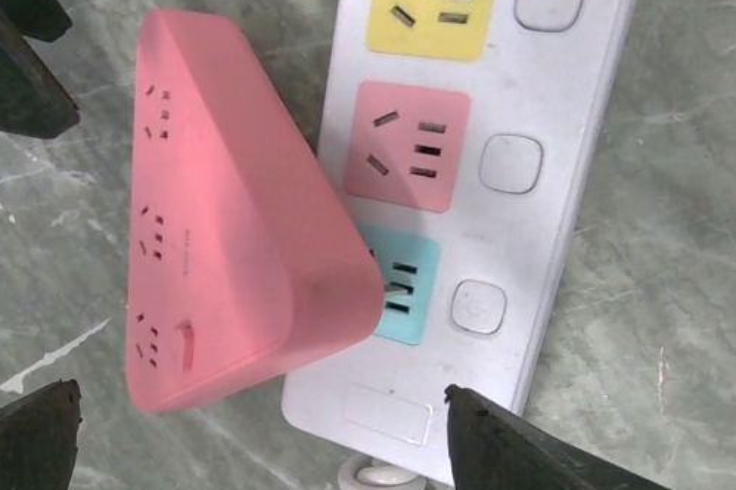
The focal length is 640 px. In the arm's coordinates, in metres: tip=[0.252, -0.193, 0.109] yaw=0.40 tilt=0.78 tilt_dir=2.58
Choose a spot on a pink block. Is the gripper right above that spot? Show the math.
Pink block: pixel (255, 288)
Going straight down, the gripper lands at: (321, 353)
Error right in the picture ≈ -0.019 m
Error up in the picture ≈ 0.017 m
Picture right, in the arm's axes = (cos(yaw), sin(yaw)) = (cos(0.40), sin(0.40)) = (0.921, 0.389)
Picture up, in the arm's axes = (-sin(yaw), cos(yaw)) = (-0.389, 0.921)
Move = error right × picture right + error up × picture up = -0.019 × (0.921, 0.389) + 0.017 × (-0.389, 0.921) = (-0.024, 0.008) m
Goal = tip + move = (0.252, -0.193) + (-0.024, 0.008) = (0.228, -0.185) m
Distance to move = √((-0.024)² + 0.008²) = 0.025 m
Lined up (within 0.02 m)? 0.025 ≥ 0.02, so no
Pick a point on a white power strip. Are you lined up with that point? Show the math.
White power strip: pixel (521, 42)
Going straight down, the gripper lands at: (321, 353)
Error right in the picture ≈ 0.037 m
Error up in the picture ≈ 0.083 m
Picture right, in the arm's axes = (cos(yaw), sin(yaw)) = (cos(0.40), sin(0.40)) = (0.921, 0.389)
Picture up, in the arm's axes = (-sin(yaw), cos(yaw)) = (-0.389, 0.921)
Move = error right × picture right + error up × picture up = 0.037 × (0.921, 0.389) + 0.083 × (-0.389, 0.921) = (0.002, 0.091) m
Goal = tip + move = (0.252, -0.193) + (0.002, 0.091) = (0.254, -0.102) m
Distance to move = √(0.002² + 0.091²) = 0.091 m
Lined up (within 0.02 m)? 0.091 ≥ 0.02, so no
